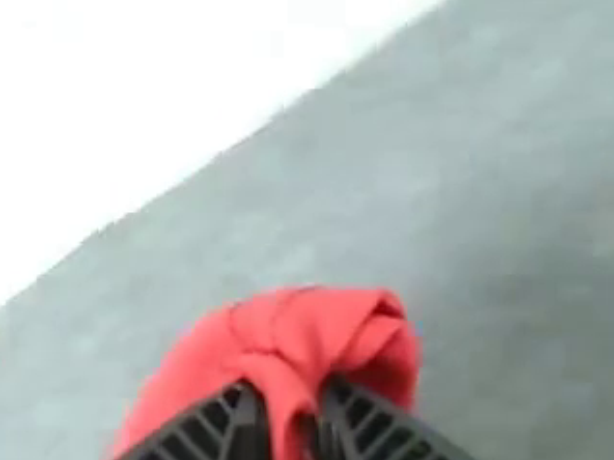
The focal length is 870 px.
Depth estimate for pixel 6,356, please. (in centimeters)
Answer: 45.7
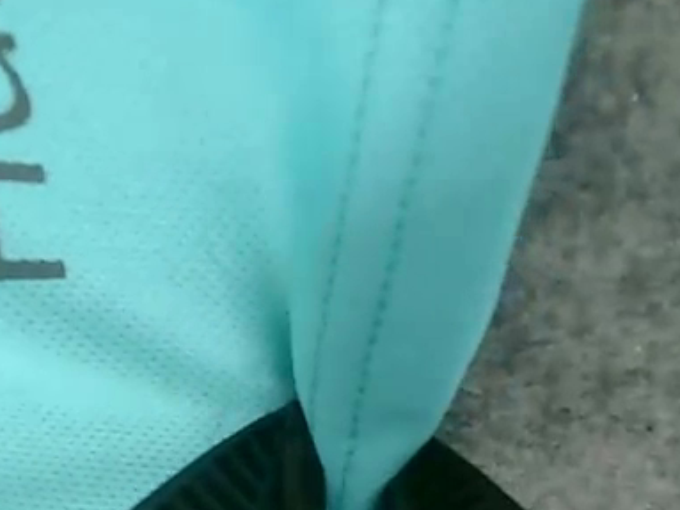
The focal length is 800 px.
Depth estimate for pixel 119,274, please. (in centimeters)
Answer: 10.8
